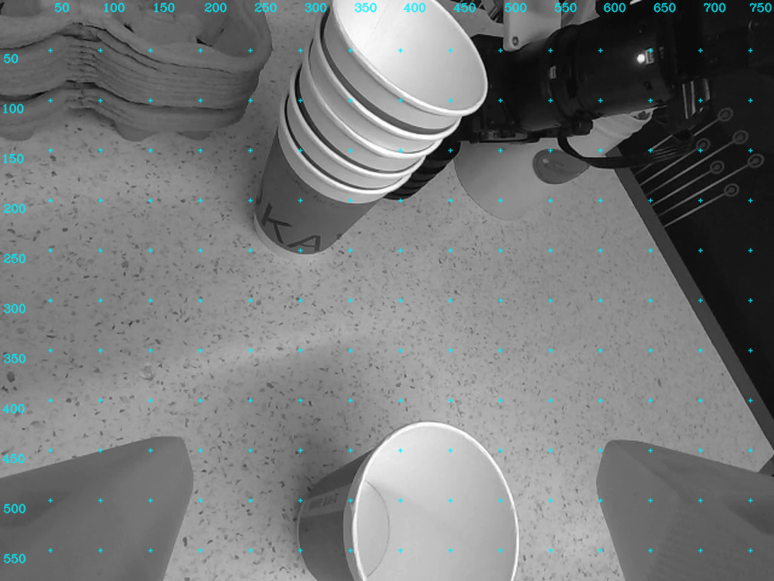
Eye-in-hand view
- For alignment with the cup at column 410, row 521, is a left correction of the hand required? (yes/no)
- no
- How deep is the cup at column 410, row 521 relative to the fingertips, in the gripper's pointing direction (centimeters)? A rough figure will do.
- 13 cm
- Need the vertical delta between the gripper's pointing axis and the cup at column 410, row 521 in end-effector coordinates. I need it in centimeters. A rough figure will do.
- down 19 cm
